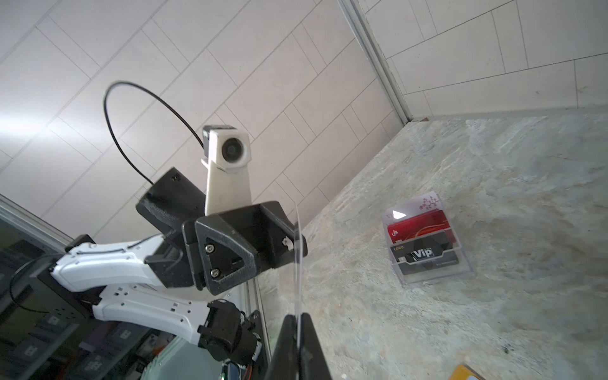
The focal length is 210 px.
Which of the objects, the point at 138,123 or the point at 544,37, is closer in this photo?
the point at 544,37

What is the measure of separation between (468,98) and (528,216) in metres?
0.361

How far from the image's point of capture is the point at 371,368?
0.325m

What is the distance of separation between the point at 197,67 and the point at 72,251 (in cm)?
50.7

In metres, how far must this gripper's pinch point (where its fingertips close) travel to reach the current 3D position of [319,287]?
0.433

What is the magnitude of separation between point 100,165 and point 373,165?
80.8cm

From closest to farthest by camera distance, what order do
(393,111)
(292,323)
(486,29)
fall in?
(292,323) < (486,29) < (393,111)

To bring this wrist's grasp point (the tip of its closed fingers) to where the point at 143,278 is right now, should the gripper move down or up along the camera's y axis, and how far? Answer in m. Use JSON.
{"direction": "down", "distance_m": 0.049}

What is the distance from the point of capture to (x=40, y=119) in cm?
54.9

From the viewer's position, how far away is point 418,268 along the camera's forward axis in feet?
1.188

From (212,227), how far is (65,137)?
69.5 centimetres

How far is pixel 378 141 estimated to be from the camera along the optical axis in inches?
30.52

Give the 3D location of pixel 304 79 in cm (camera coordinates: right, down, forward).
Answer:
(3.4, -36.5, 66.6)

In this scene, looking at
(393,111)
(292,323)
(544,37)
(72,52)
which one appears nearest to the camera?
(292,323)

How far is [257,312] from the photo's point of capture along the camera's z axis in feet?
1.892

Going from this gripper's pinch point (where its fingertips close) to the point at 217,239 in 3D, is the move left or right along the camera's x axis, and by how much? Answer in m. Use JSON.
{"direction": "left", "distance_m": 0.062}

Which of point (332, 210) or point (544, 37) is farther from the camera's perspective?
point (332, 210)

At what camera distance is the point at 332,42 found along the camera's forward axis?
651 millimetres

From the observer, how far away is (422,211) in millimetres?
378

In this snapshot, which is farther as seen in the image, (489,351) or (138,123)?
(138,123)

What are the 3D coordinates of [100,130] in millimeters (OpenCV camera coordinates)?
(-526, -193, 583)

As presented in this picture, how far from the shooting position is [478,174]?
1.368 ft

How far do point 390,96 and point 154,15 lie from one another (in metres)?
0.715

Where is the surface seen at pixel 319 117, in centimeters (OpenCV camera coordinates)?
(8.7, -27.1, 70.7)

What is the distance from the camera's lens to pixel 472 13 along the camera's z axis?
42.5cm

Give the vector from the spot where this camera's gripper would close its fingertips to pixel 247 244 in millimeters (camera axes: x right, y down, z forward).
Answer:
(-33, -23, 63)

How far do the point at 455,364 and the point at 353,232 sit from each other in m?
0.306
